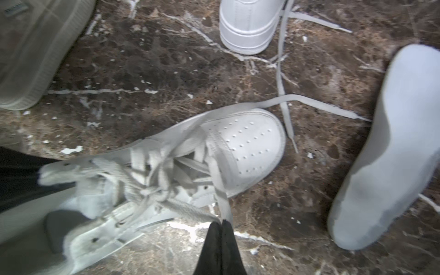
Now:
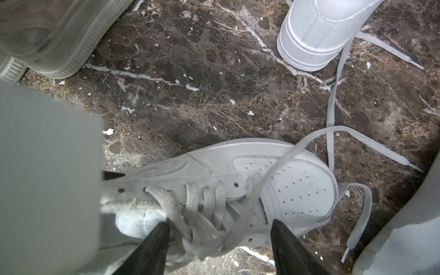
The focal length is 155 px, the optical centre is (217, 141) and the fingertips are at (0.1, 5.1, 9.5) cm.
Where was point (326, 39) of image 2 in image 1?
[252, 20]
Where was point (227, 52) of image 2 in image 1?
[178, 53]
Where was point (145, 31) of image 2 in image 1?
[100, 50]
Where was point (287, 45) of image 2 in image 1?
[226, 34]
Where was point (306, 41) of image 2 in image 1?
[238, 26]
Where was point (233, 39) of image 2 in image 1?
[182, 41]
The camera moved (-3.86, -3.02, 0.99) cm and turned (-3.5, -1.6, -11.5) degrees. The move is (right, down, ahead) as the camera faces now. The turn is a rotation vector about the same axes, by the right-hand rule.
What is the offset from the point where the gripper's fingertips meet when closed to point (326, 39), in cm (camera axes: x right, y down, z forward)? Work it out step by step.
Same point in image 1: (252, 20)
Lens distortion: small
With the camera's turn undone = (252, 20) rotated by (3.5, 1.6, 11.5) degrees = (284, 13)
Disparity in x = 284 − 326 = -42 px
Pixels from centre = 284 − 217 = 67 px
Depth = (focal length × move right − pixels from centre × move ahead) / disparity = (155 × (-3.86) − 67 × 0.99) / (-42) = (-598.3 − 66.33) / (-42) = -664.63 / (-42) = 15.8 cm
Right of the camera ≈ 11.2 cm
Down from the camera ≈ -9.7 cm
Offset = (right, down, depth) − fingertips = (11.2, -9.7, 15.8) − (0.1, 5.1, 9.5) = (11.1, -14.8, 6.3) cm
Is that point where the fingertips would close? no
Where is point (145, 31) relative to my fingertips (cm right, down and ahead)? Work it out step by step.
Same point in image 1: (100, 50)
Lens distortion: small, but non-square pixels can throw off triangulation
Estimated depth ≈ 22.2 cm
Right of the camera ≈ -10.4 cm
Down from the camera ≈ -14.7 cm
Offset = (right, down, depth) − fingertips = (-10.4, -14.7, 22.2) − (0.1, 5.1, 9.5) = (-10.5, -19.8, 12.7) cm
Is that point where the fingertips would close? no
